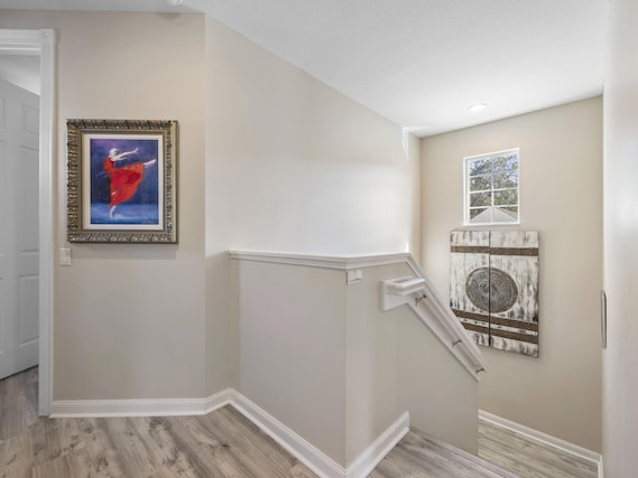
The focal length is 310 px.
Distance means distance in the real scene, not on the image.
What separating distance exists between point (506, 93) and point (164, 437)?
13.2 ft

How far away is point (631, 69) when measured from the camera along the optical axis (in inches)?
47.2

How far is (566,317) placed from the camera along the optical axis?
10.7 feet

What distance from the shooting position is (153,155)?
1.98 meters

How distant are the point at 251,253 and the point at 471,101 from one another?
2.90 m

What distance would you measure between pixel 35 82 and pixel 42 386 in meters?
2.48

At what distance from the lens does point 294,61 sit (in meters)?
2.60

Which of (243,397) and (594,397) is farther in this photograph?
(594,397)

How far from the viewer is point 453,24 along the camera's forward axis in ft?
6.87

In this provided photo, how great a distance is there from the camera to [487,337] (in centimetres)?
375

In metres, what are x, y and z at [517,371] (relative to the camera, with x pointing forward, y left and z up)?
(3.57, -2.32, -1.54)

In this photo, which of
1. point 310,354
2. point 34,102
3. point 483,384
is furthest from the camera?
point 483,384

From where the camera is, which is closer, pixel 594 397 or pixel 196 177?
pixel 196 177

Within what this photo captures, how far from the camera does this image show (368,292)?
1.53 meters

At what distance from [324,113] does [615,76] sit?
208cm

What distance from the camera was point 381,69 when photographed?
271cm

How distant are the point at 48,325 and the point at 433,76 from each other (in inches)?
138

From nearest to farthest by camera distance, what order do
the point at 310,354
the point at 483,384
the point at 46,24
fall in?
the point at 310,354, the point at 46,24, the point at 483,384

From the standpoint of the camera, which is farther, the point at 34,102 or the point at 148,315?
the point at 34,102

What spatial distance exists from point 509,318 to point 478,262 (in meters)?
0.73

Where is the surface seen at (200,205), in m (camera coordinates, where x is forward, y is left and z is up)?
(2.01, 0.77, 0.22)

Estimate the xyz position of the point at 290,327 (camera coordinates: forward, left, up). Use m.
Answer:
(1.68, 0.15, -0.48)

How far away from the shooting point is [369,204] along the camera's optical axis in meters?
3.61
